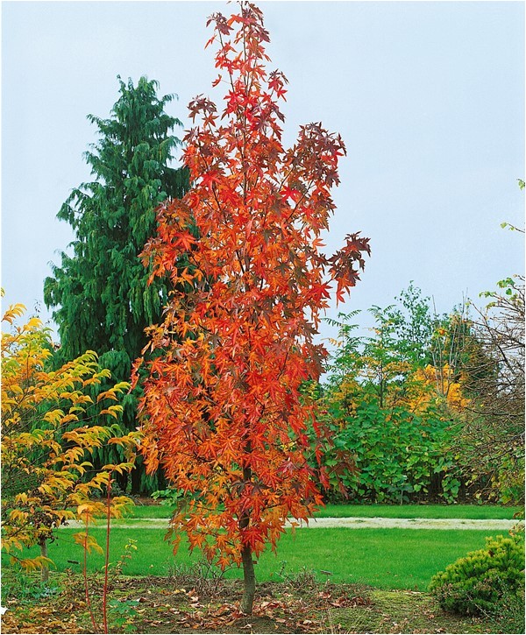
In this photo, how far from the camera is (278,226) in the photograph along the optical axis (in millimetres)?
3916

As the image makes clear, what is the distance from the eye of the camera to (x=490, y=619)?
399 cm

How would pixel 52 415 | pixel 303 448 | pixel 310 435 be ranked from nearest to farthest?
pixel 303 448 < pixel 52 415 < pixel 310 435

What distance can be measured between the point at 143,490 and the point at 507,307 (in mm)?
7239

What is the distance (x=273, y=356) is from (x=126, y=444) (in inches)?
53.2

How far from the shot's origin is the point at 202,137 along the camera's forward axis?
405 cm

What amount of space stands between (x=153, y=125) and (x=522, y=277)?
751 cm

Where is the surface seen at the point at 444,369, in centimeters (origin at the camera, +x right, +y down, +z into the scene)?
(354, 101, 1309)

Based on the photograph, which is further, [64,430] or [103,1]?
[64,430]

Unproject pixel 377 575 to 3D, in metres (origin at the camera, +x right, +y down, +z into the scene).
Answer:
(0.85, 1.92, 5.02)

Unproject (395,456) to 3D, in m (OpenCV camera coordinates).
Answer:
(1.78, 1.87, 9.04)

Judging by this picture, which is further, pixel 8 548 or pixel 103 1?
pixel 103 1

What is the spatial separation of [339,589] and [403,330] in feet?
45.7

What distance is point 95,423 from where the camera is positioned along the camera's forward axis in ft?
32.6

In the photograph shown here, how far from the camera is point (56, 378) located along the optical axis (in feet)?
16.1

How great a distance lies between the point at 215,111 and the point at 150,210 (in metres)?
5.81

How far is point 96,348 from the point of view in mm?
10344

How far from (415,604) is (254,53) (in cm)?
366

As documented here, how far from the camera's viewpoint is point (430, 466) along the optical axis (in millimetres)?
8977

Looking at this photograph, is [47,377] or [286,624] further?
[47,377]

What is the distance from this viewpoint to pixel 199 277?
13.7ft

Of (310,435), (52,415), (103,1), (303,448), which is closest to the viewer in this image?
(303,448)

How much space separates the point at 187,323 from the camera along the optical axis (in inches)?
156
